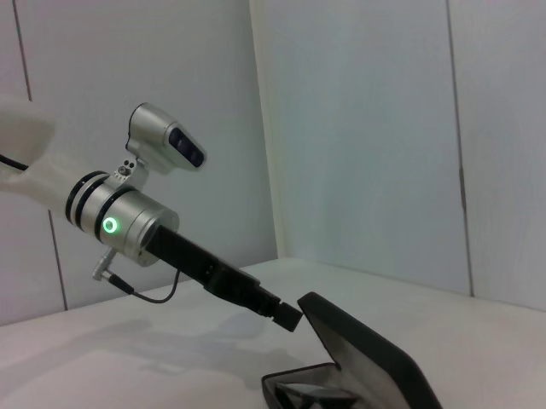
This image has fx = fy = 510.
How far away from the viewer does the spot at <200, 243> sit?
around 87.6 centimeters
Would you say the spot at <61, 45> sits under 100 centimeters away from the camera?
yes
Depth of the spot at <108, 72> from the viewer?
around 74.8 centimeters
